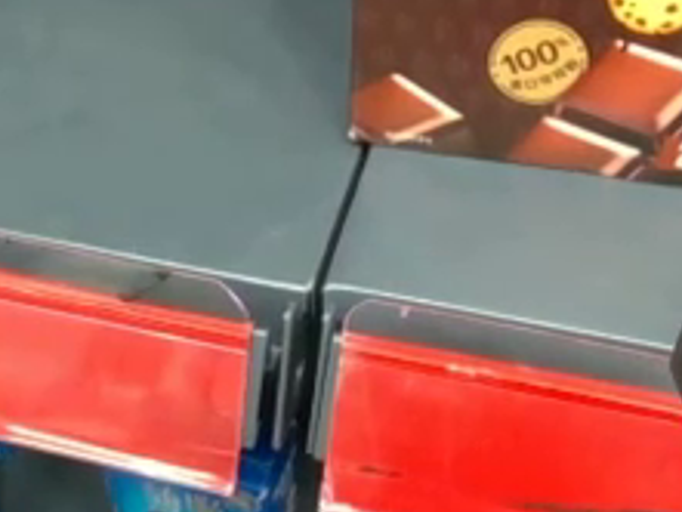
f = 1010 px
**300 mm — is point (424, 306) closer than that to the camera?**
Yes.

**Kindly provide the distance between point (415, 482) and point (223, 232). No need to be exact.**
Approx. 70 mm.

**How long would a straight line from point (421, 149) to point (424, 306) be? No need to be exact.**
Approx. 49 mm.

